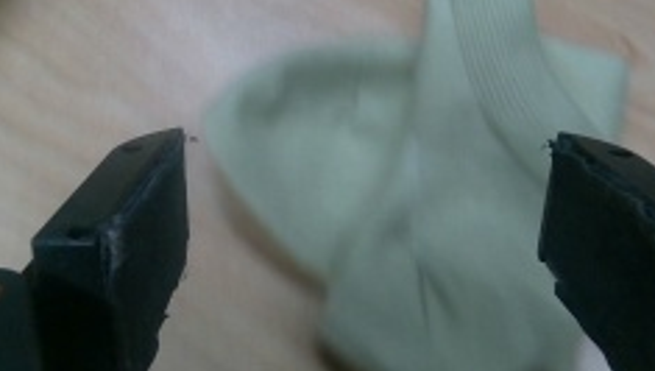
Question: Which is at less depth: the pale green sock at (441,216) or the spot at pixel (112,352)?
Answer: In this photo, of the pale green sock at (441,216) and the spot at pixel (112,352), the one closer to the camera is the spot at pixel (112,352).

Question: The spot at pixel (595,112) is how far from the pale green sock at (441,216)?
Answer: The distance separating the pale green sock at (441,216) and the spot at pixel (595,112) is roughly 0.058 metres.

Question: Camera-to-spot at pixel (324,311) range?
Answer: The spot at pixel (324,311) lies at roughly 0.129 metres from the camera.

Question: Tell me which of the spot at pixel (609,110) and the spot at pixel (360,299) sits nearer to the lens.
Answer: Comparing how far the spot at pixel (609,110) and the spot at pixel (360,299) are from the camera, the nearer is the spot at pixel (360,299).

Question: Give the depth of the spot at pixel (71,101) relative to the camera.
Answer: The camera is separated from the spot at pixel (71,101) by 0.153 metres.

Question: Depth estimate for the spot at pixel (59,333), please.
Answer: The camera is separated from the spot at pixel (59,333) by 0.067 metres.

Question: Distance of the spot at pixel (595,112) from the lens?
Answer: Relative to the camera, the spot at pixel (595,112) sits at a depth of 0.149 metres.

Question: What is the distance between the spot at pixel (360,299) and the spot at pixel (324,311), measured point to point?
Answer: Measured point to point, the spot at pixel (360,299) and the spot at pixel (324,311) are 0.014 metres apart.

